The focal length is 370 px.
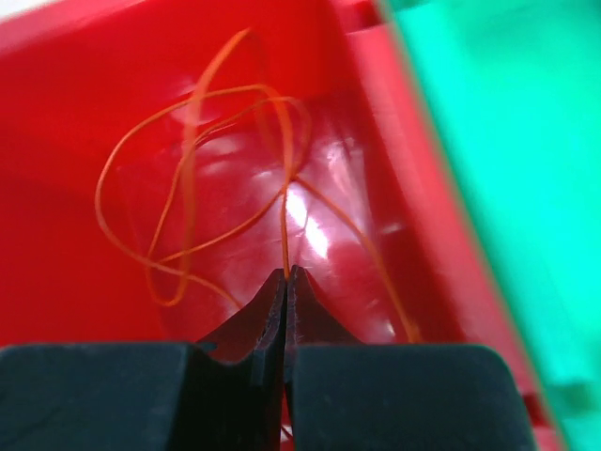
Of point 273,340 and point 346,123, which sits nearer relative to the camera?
point 273,340

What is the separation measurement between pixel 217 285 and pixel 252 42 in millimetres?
110

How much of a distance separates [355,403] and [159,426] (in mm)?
16

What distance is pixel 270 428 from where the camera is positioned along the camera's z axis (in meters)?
0.071

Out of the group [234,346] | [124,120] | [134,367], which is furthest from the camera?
[124,120]

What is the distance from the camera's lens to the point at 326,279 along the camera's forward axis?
0.176m

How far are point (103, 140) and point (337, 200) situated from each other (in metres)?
0.115

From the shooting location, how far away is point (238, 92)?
0.560ft

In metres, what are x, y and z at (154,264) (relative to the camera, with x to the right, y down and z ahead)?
(-0.076, 0.019, 0.190)

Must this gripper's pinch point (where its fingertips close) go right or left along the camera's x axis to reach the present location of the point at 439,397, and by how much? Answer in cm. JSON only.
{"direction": "right", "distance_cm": 1.7}

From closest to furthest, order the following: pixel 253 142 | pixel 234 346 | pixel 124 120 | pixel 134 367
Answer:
1. pixel 134 367
2. pixel 234 346
3. pixel 124 120
4. pixel 253 142

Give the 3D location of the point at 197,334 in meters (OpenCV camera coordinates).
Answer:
(-0.052, 0.052, 0.183)

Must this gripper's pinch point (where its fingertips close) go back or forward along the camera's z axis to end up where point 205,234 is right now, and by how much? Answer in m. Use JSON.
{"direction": "forward", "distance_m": 0.039}

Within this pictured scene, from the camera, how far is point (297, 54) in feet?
0.508

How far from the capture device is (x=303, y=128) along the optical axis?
7.23 inches

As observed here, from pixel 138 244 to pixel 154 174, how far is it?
38 mm

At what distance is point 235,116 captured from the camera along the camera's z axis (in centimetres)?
18.5

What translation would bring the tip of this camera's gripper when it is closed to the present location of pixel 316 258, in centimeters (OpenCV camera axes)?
(1.2, -0.5, 2.8)

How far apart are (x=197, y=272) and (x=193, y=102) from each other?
8.1cm

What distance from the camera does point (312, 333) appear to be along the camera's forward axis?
0.081 meters

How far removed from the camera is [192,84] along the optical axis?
0.156 metres

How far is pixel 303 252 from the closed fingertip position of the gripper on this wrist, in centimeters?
3.1

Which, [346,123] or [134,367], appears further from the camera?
[346,123]

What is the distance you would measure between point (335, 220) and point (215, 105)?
79mm

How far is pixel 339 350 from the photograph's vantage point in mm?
33

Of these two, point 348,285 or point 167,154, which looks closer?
point 348,285

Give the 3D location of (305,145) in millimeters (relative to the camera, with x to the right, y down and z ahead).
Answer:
(2, -41, 183)
